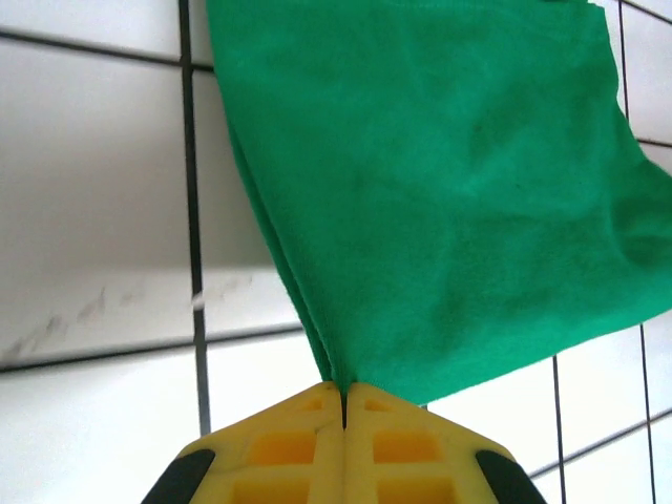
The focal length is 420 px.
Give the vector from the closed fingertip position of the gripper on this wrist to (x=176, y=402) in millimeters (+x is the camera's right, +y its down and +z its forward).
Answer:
(-56, 17, 49)

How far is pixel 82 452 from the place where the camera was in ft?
0.42

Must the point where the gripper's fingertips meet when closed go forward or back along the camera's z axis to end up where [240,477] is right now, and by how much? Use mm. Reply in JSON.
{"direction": "back", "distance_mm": 36}

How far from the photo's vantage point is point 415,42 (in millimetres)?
189

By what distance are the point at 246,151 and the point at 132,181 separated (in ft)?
0.13

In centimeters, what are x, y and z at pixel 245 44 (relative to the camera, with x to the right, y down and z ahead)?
(-3.3, -7.7, 15.1)

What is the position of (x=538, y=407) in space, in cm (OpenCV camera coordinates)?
(11.5, 8.6, 23.2)

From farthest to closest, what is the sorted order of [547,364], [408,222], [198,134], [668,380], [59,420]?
1. [668,380]
2. [547,364]
3. [408,222]
4. [198,134]
5. [59,420]

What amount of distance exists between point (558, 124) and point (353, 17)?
136mm

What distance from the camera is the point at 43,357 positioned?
0.410 feet

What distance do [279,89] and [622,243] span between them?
21.1 cm

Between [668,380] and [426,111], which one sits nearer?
[426,111]

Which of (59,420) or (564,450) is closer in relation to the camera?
(59,420)

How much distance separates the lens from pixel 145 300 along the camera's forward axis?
0.456 ft

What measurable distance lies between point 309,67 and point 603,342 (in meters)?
0.25

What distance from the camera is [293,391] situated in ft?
0.54

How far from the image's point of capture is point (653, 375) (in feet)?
0.96

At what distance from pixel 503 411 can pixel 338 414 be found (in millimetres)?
177

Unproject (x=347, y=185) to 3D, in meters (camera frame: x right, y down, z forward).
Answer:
(0.005, -0.027, 0.165)

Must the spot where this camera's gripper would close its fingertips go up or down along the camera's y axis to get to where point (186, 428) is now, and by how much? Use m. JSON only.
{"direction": "down", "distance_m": 0.026}

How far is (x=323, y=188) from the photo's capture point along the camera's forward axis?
0.16 metres

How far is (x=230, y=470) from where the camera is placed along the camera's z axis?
5.9 centimetres

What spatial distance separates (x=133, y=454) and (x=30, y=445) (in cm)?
2.9

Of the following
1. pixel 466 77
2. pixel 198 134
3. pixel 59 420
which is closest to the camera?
pixel 59 420

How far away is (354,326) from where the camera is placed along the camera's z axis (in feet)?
0.52

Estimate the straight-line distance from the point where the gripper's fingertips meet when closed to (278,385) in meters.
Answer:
0.07
